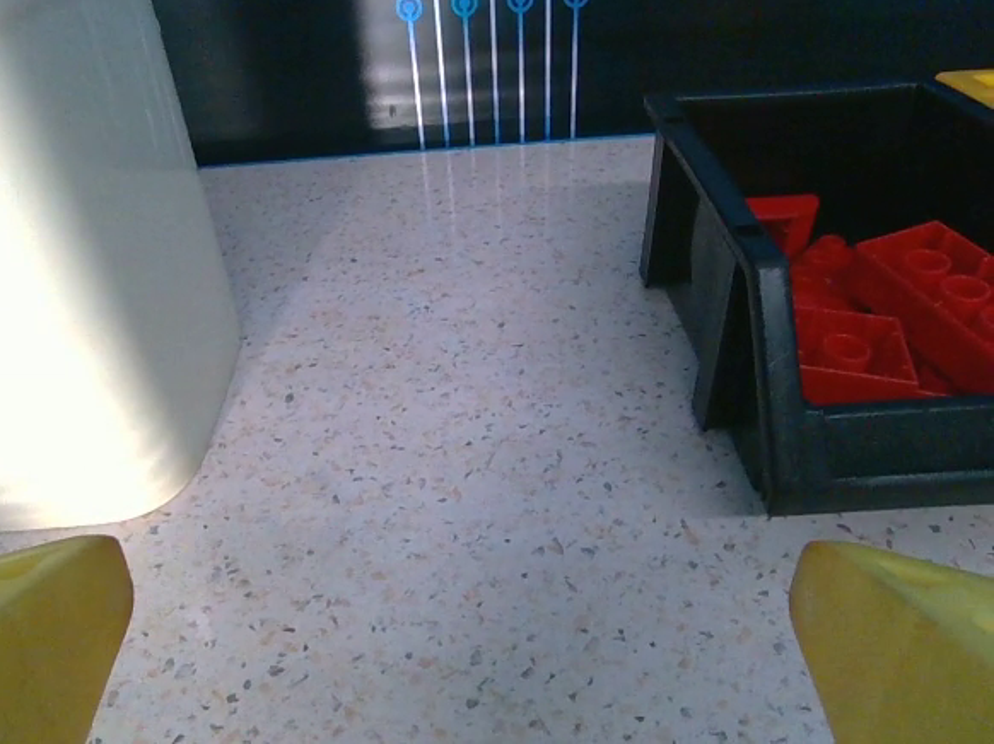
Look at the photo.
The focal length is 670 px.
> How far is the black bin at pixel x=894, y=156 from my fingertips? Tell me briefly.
Around 295 mm, I'd say.
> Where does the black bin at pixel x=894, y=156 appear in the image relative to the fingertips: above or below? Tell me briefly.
In the image, the black bin at pixel x=894, y=156 is above the fingertips.
